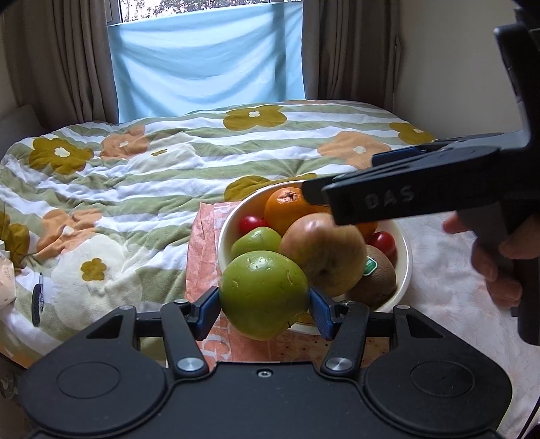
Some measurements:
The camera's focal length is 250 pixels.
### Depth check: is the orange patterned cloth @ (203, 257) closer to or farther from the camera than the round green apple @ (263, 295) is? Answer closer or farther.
farther

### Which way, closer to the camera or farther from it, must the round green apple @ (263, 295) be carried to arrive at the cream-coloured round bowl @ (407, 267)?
farther

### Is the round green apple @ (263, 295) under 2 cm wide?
No

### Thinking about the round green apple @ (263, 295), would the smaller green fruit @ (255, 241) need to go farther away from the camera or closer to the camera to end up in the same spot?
closer

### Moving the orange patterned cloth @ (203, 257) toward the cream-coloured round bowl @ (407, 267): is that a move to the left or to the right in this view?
right

